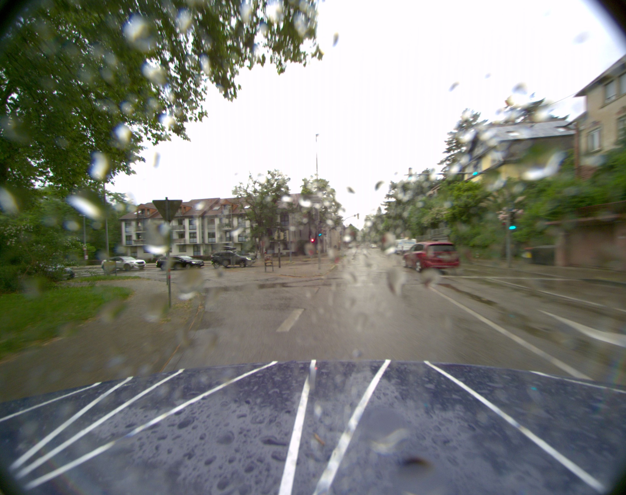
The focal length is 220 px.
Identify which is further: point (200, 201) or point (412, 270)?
point (200, 201)

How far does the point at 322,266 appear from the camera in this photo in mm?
17967

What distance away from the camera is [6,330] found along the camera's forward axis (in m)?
4.65

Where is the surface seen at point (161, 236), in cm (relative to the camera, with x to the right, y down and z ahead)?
(-3252, -298, 4671)

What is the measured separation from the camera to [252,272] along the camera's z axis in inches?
678

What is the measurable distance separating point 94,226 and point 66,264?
170ft

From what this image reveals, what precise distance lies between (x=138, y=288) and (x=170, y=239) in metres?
38.2

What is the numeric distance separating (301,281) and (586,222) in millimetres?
13479

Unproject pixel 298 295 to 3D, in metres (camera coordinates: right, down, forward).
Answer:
(-0.57, 1.64, 7.91)

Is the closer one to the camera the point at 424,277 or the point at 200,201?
the point at 424,277

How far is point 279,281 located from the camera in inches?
459

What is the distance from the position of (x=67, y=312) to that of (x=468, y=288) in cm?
1235

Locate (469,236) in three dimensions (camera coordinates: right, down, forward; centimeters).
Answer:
(1502, -127, 2125)

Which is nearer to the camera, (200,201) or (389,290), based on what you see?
(389,290)

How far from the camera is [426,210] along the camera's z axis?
113 feet

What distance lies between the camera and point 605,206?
461 inches

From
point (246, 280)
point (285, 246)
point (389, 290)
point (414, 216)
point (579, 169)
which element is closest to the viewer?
point (389, 290)

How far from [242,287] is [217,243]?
39.0 meters

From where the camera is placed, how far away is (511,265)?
15129 millimetres

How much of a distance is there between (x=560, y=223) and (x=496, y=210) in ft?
36.3

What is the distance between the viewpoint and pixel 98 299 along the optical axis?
811cm

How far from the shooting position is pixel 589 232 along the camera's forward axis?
10.7 m

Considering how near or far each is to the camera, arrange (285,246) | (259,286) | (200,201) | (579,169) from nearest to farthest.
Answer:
(259,286), (579,169), (285,246), (200,201)
